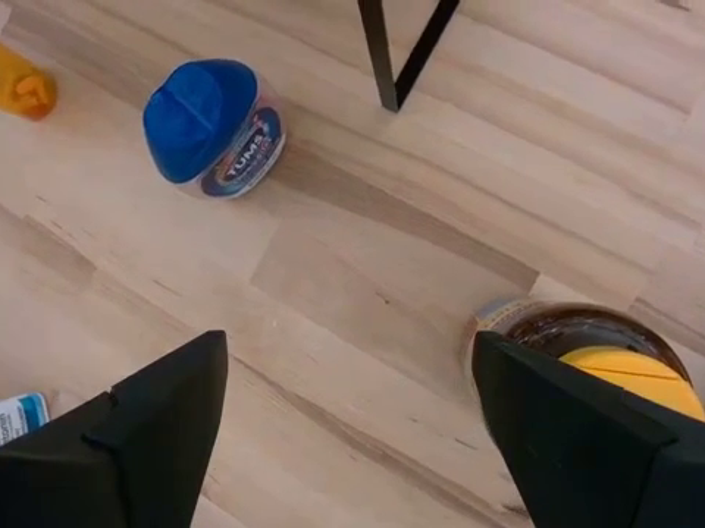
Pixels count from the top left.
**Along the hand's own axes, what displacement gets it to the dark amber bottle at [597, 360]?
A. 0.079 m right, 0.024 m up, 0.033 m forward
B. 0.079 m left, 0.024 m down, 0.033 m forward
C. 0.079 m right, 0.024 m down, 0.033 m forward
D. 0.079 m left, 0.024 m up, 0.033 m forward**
C

